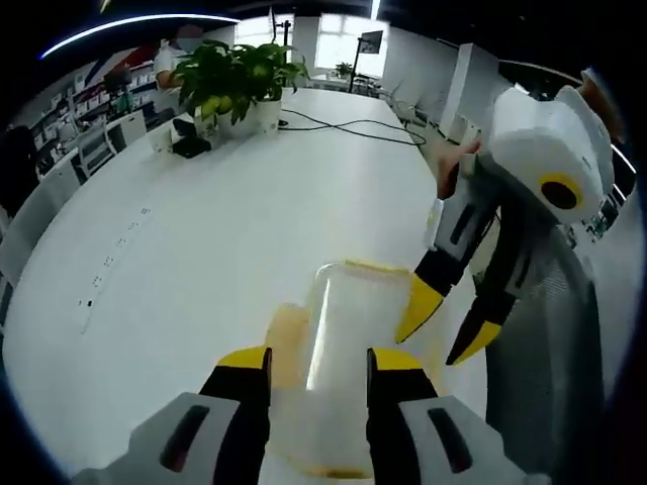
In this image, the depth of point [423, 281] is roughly 12.0 cm.
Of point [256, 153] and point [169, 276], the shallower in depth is point [169, 276].
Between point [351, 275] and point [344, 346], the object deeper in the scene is point [351, 275].
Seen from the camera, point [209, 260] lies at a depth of 25.8 cm.
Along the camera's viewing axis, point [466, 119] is 290.6 cm out.
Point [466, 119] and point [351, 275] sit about 472.7 cm from each other.
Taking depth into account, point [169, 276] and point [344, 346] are 23.8 cm apart.
